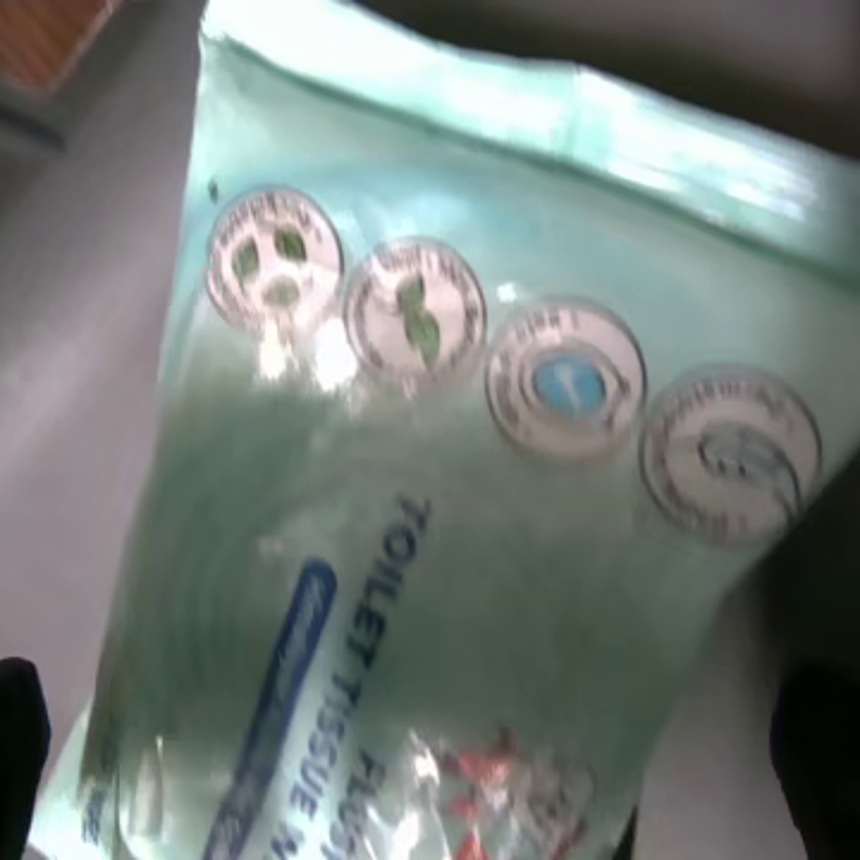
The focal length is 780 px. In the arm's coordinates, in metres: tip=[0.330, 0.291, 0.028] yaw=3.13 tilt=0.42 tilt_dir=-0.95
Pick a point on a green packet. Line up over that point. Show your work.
Green packet: pixel (562, 314)
Spot straight below the gripper: (399, 705)
Error right in the picture ≈ 0.019 m
Error up in the picture ≈ 0.046 m
Picture right, in the arm's axes = (cos(yaw), sin(yaw)) = (cos(3.13), sin(3.13)) = (-1.000, 0.012)
Picture up, in the arm's axes = (-sin(yaw), cos(yaw)) = (-0.012, -1.000)
Move = error right · picture right + error up · picture up = 0.019 · (-1.000, 0.012) + 0.046 · (-0.012, -1.000) = (-0.020, -0.046) m
New position = tip + move = (0.330, 0.291) + (-0.020, -0.046) = (0.310, 0.245) m
Length of the move = √((-0.020)² + (-0.046)²) = 0.050 m
Lined up to begin with (within 0.02 m)? 0.050 ≥ 0.02, so no
